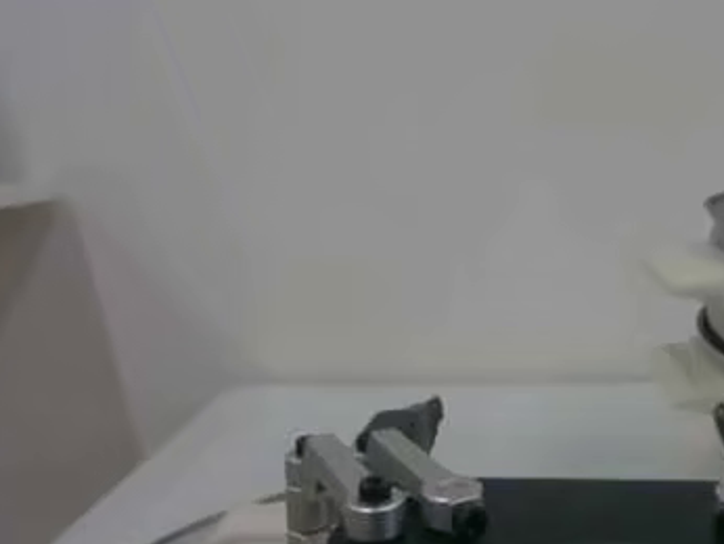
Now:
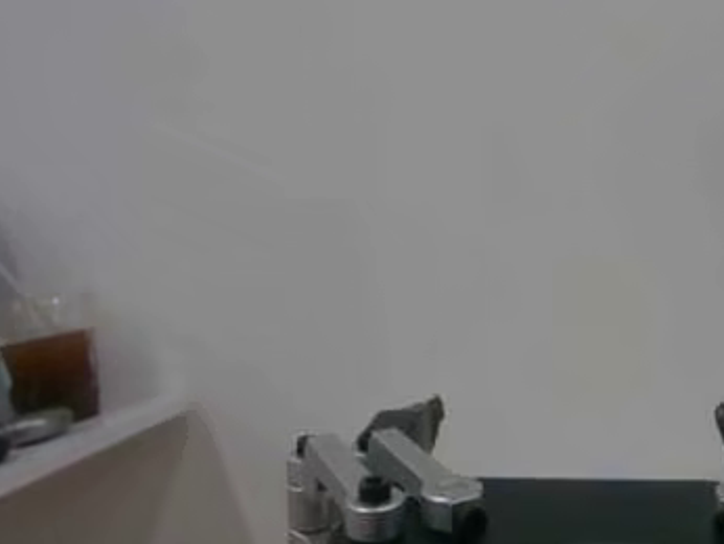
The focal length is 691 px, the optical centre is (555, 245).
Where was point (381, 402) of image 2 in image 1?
[262, 229]
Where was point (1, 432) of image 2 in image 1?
out of view
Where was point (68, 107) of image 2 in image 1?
out of view
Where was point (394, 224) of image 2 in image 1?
[302, 48]
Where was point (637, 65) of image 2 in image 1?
out of view
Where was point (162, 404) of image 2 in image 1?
[24, 188]
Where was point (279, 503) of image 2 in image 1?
[142, 310]
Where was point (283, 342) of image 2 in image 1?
[166, 148]
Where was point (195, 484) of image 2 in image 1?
[55, 276]
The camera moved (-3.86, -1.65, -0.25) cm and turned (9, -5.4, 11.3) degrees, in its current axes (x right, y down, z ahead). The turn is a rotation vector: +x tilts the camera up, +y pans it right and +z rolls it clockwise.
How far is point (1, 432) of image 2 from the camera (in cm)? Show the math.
Match in image 1: out of view, so can't triangulate
Depth ≈ 57.6 cm
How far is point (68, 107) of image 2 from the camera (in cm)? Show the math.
Match in image 1: out of view, so can't triangulate
Depth ≈ 73.7 cm
